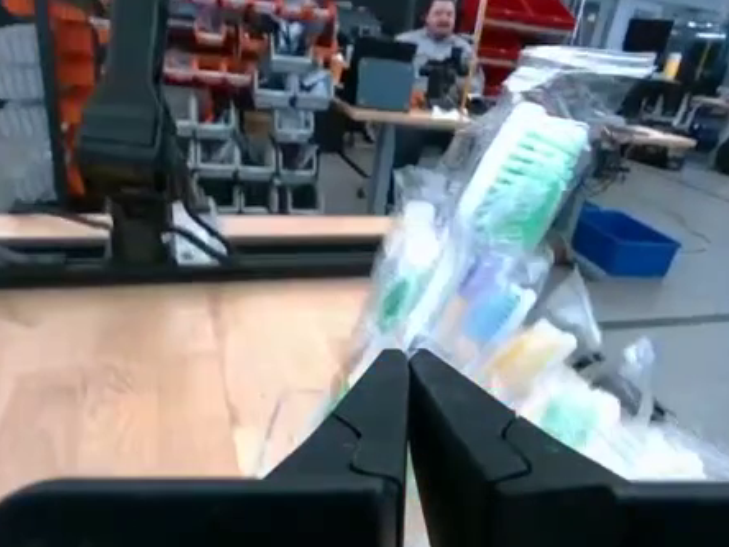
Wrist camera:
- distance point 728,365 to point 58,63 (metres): 3.02
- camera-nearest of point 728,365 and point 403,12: point 728,365
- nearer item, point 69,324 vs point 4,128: point 69,324
